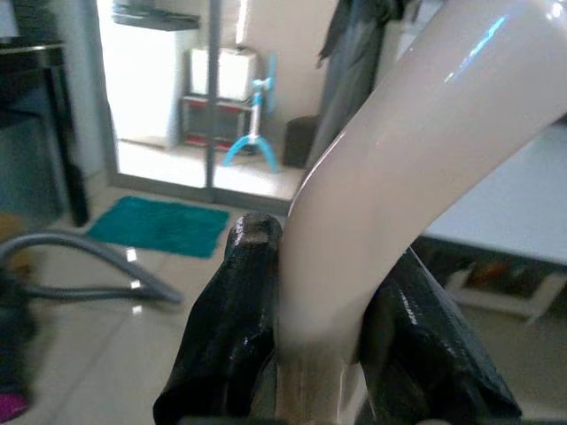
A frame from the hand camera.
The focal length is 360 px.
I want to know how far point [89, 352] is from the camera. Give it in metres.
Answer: It's about 0.902m away.
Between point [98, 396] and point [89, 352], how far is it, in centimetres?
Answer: approx 11.6cm
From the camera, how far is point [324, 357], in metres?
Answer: I'd estimate 0.069m.
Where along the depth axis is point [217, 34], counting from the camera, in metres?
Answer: It's about 1.236m away.
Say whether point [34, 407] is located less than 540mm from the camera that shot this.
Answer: no
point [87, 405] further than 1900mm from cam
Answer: no
